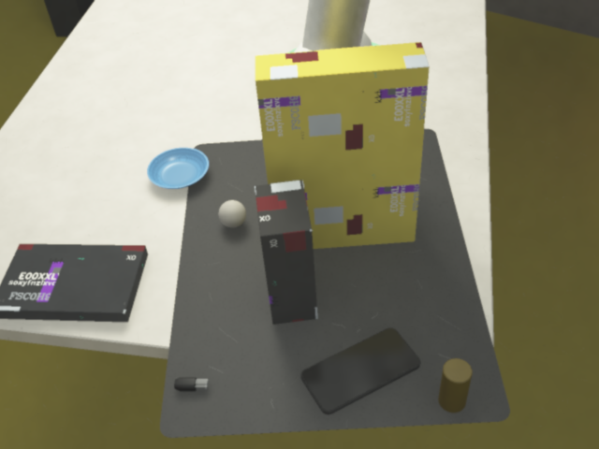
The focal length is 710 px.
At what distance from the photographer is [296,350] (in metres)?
0.914

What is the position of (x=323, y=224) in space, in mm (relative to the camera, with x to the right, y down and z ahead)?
(34, -1, 1000)

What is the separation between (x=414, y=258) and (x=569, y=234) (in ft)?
4.783

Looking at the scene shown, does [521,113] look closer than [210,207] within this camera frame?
No

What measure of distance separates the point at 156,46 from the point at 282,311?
774mm

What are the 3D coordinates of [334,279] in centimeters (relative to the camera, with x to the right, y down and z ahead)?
(4.9, 7.7, 99.4)

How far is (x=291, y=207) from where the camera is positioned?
0.853 meters

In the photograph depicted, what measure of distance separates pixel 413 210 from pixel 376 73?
237 mm

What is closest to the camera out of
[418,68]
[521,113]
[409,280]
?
[418,68]

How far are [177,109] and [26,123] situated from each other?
0.927 ft

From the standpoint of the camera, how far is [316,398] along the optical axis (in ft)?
2.804

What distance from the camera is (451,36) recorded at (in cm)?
141.7

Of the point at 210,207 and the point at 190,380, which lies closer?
the point at 190,380

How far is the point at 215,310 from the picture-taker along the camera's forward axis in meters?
0.968

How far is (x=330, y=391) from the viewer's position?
86.0 cm

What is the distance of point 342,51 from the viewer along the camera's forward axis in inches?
33.66

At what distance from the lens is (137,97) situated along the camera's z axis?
1.337 meters
